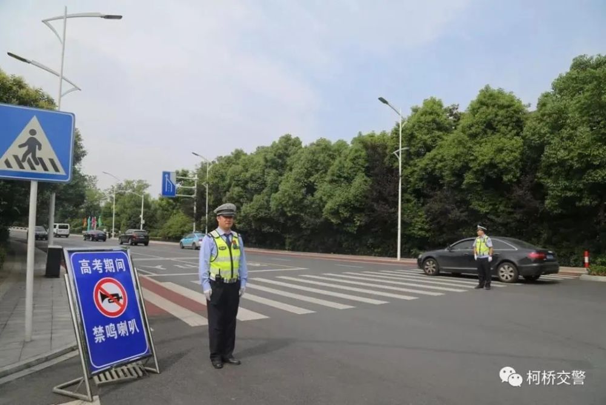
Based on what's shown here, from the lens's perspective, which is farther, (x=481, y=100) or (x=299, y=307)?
(x=481, y=100)

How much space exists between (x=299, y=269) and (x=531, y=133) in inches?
481

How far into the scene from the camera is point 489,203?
2280 centimetres

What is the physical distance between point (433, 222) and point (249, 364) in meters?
22.1

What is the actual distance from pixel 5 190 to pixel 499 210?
20.6 metres

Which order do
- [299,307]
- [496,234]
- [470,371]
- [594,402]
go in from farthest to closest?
1. [496,234]
2. [299,307]
3. [470,371]
4. [594,402]

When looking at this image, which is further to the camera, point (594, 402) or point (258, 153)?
point (258, 153)

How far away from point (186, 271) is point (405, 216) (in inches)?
574

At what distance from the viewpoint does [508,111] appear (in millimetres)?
22547

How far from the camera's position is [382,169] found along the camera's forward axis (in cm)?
2822

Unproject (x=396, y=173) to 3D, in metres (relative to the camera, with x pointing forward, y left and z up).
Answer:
(27.69, -5.72, 1.80)

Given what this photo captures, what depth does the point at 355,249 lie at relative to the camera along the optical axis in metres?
32.0

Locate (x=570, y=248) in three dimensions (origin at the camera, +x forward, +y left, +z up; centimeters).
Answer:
(2084, -1231, -213)

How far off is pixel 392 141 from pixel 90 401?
85.8ft

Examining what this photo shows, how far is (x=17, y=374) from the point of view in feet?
16.2

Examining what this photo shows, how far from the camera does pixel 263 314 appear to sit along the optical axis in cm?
841

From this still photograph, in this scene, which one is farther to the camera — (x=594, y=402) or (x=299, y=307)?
(x=299, y=307)

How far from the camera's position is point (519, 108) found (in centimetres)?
2262

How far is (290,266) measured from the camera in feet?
65.2

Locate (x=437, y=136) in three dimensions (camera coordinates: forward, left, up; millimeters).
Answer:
(26875, -7964, 3937)

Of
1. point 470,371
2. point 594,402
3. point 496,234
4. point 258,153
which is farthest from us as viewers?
point 258,153

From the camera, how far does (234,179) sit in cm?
4475

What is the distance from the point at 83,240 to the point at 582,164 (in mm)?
52867
